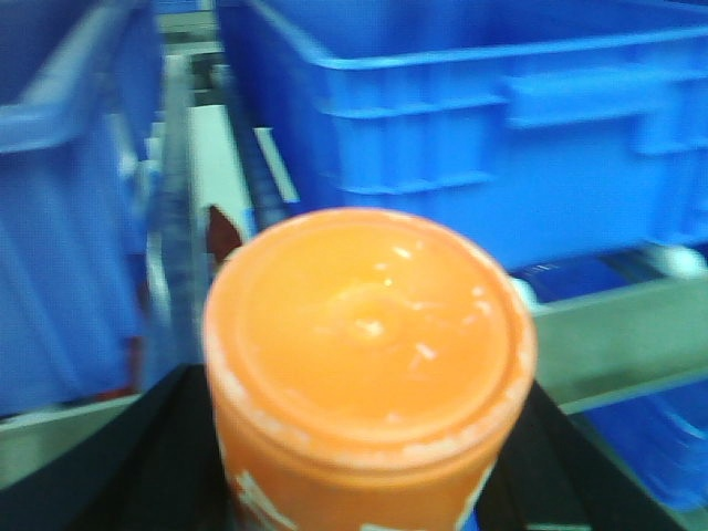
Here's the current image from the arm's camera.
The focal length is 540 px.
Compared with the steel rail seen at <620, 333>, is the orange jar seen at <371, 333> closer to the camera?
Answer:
Yes.
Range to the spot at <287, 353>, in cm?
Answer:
~7.8 cm.
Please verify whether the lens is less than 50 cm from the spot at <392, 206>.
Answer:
Yes.
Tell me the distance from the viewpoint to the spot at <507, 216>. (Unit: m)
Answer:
~0.382 m.
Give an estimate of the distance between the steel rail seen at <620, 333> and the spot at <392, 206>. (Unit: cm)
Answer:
~18.0 cm.
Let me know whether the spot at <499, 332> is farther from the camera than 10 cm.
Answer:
No.
